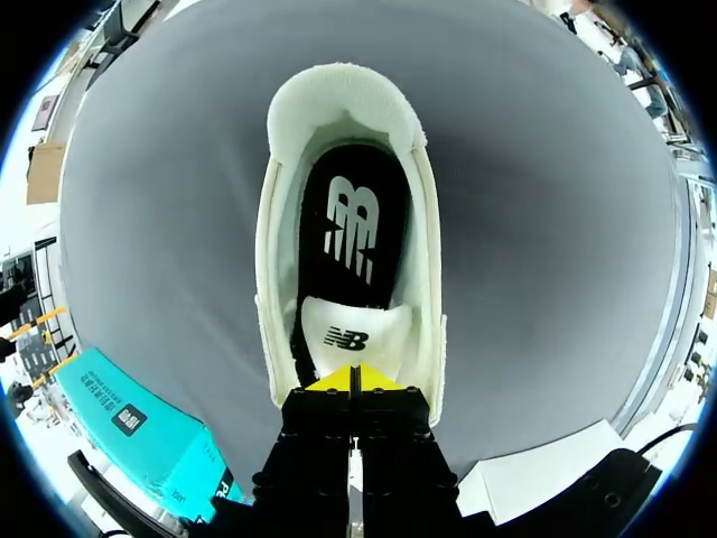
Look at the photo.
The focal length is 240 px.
[INFO] the surface at x=494, y=182 camera range: 15 centimeters
[INFO] Euclidean distance the insole at x=348, y=223 to the surface at x=501, y=118: 16 centimeters
[INFO] nearest to cam (the insole at x=348, y=223|the tongue at x=348, y=337): the tongue
[INFO] the surface at x=182, y=354 camera range: 21 centimeters
[INFO] the surface at x=224, y=238 ↔ the tongue at x=348, y=337 distance: 14 centimeters
